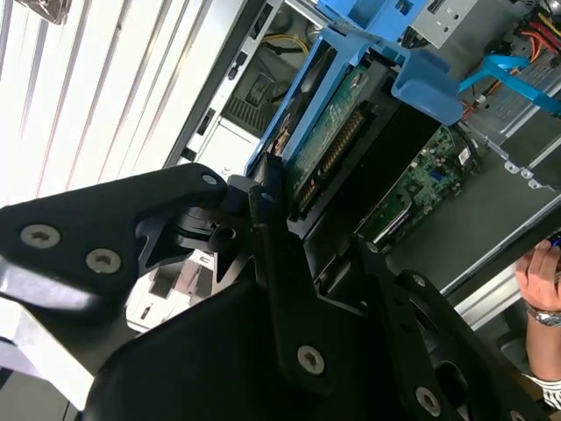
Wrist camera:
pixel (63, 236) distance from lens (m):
0.068
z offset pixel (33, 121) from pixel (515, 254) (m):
0.121
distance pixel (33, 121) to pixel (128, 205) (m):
0.517
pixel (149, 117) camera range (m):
0.474
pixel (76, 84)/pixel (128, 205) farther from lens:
pixel (76, 84)
